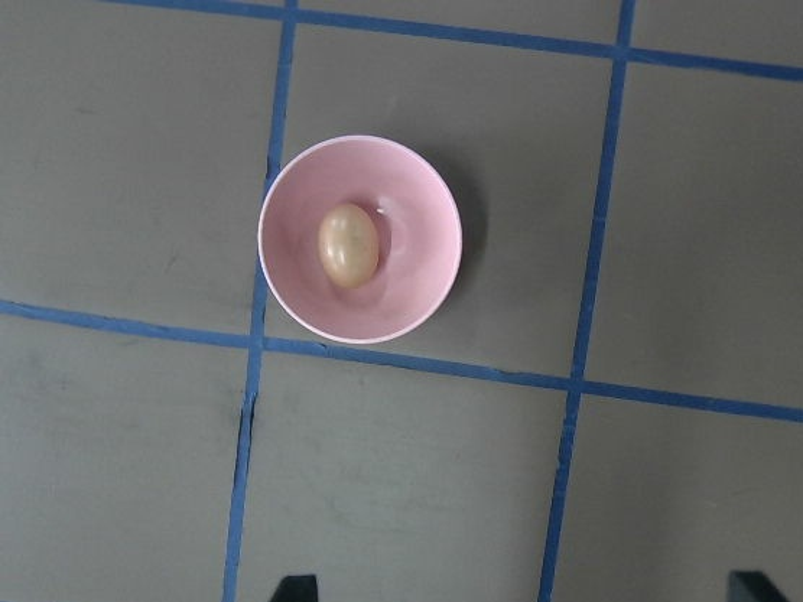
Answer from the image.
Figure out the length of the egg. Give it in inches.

It's 2.3 inches long.

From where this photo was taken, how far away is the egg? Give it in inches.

Its depth is about 18.1 inches.

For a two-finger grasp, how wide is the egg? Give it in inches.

That'd be about 1.6 inches.

